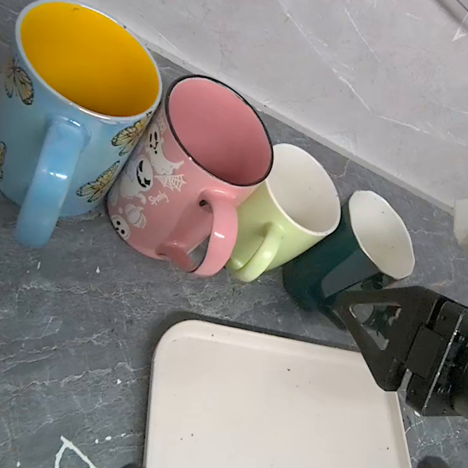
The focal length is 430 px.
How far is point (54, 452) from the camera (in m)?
0.26
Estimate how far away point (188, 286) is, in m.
0.37
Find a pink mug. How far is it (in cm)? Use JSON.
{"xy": [188, 185], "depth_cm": 28.3}
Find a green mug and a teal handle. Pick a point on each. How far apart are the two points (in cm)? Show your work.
Green mug: at (363, 257), depth ~ 35.5 cm
Teal handle: at (68, 137), depth ~ 23.6 cm
Offset across the image ~ 19.4 cm
Depth offset = 35.5 - 23.6 = 11.9 cm
Total distance = sqrt(offset across the image**2 + depth offset**2) = sqrt(19.4**2 + 11.9**2) = 22.8 cm
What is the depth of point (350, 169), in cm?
62.6
